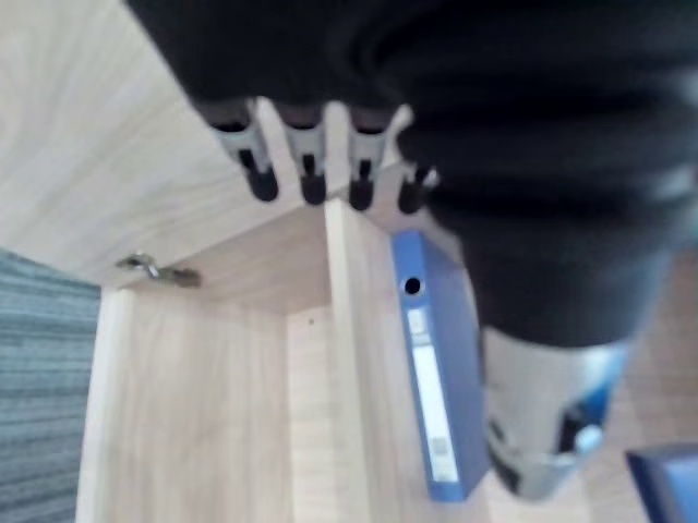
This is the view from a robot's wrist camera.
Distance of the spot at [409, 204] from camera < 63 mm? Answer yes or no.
No

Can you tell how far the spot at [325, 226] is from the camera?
350 mm

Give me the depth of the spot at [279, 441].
651 mm

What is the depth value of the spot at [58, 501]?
413 mm

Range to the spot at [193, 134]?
240 mm

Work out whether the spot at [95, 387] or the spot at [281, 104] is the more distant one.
The spot at [95, 387]

